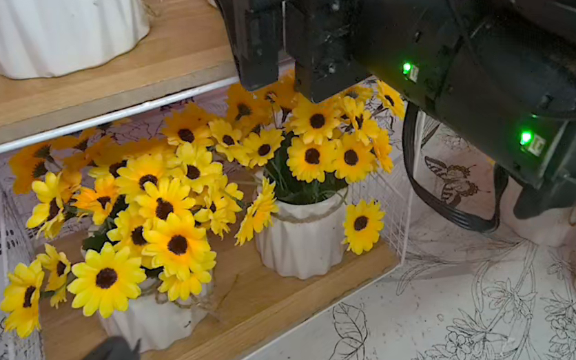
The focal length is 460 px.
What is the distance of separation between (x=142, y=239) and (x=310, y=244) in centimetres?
14.6

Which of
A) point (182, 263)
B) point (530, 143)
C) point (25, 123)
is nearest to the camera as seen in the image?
point (530, 143)

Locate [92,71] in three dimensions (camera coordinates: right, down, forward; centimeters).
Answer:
(-9.7, -5.4, 25.0)

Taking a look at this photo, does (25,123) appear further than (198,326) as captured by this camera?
No

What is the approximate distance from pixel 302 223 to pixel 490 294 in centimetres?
19.6

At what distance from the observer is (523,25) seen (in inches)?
6.17

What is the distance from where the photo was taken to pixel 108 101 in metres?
0.235

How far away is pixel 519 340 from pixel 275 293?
218mm

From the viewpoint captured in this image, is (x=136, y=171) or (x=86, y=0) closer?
(x=86, y=0)

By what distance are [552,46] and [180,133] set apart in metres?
0.268

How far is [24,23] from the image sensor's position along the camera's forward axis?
0.228 m

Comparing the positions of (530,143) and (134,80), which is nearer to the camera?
(530,143)

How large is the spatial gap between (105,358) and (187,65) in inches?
7.11

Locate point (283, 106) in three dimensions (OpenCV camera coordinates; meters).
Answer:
(-0.002, -0.059, 0.387)

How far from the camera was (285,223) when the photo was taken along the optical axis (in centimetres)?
40.8

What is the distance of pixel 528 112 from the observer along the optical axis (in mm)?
153

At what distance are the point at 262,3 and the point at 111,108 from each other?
8.9 cm

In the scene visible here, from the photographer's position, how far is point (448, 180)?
54.8cm

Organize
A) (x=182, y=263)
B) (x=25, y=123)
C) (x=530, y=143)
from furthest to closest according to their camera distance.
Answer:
(x=182, y=263) > (x=25, y=123) > (x=530, y=143)

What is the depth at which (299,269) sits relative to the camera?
17.35 inches

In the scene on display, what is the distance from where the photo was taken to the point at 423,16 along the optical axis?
7.16 inches

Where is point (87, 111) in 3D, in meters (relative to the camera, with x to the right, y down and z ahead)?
(-0.091, -0.032, 0.233)

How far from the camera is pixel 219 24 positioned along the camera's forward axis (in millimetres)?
283
